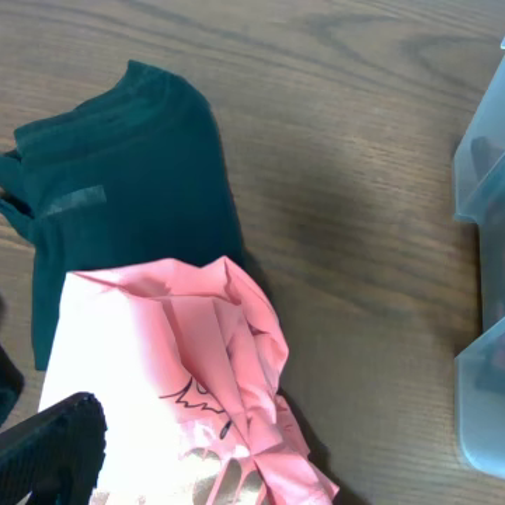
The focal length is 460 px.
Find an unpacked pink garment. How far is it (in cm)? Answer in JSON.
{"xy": [170, 344], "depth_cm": 21.4}
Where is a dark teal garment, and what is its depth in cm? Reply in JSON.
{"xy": [110, 176], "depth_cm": 28.4}
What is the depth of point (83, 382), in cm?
21.3
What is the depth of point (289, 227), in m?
0.321
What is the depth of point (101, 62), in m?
0.357
